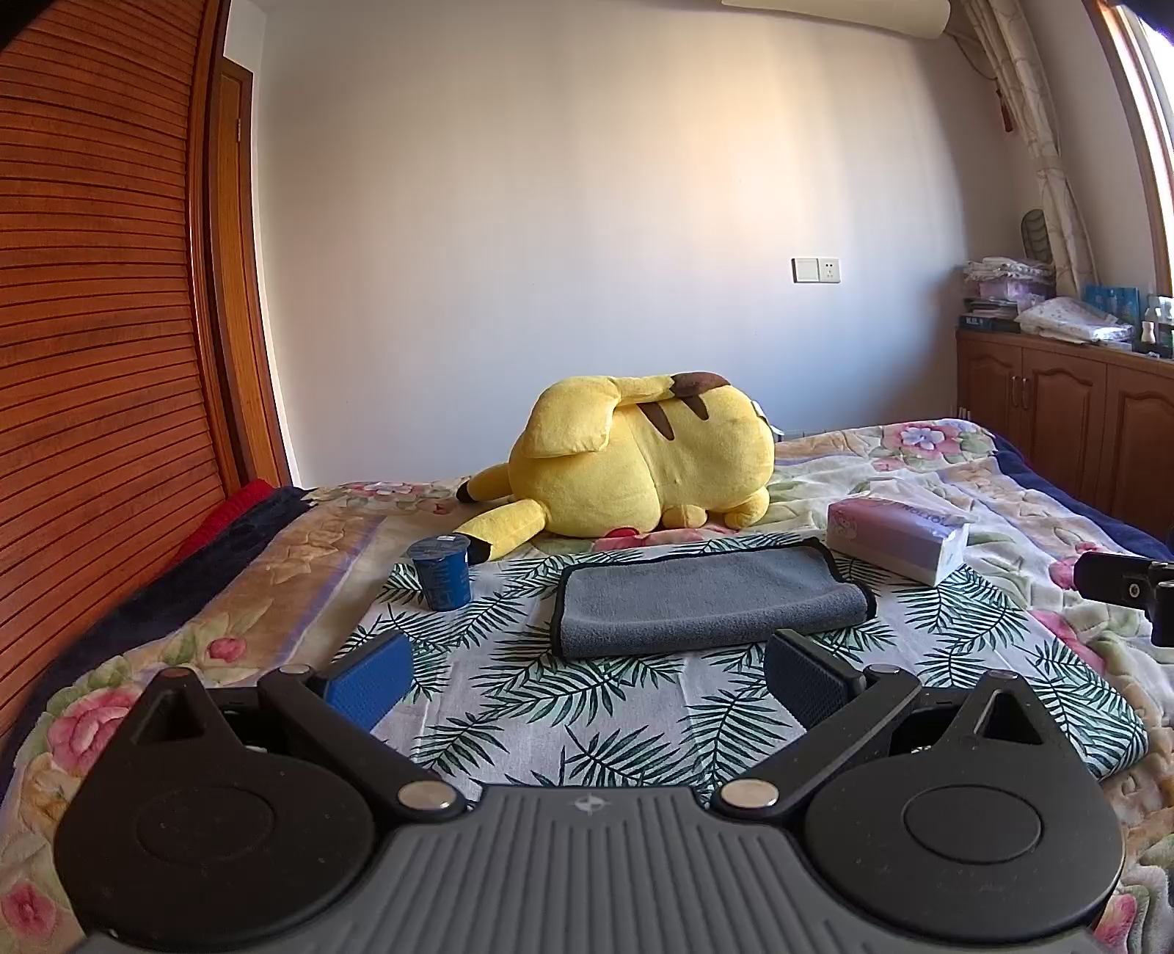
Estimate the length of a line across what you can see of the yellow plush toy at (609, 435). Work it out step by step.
Actual size ~ 21.0 cm
Edges: (602, 376), (621, 528)
Size in the image = sqrt((621 - 602)**2 + (528 - 376)**2) = 153 px
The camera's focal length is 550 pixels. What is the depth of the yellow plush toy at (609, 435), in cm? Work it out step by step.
Distance from the camera = focal length * actual size / size in the image = 550 * 21.0 / 153 = 75.5 cm
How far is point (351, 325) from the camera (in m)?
1.634
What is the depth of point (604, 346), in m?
1.669
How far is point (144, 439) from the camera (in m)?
0.583
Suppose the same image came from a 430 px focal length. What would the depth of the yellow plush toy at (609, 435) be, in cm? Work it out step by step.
Distance from the camera = focal length * actual size / size in the image = 430 * 21.0 / 153 = 59.0 cm
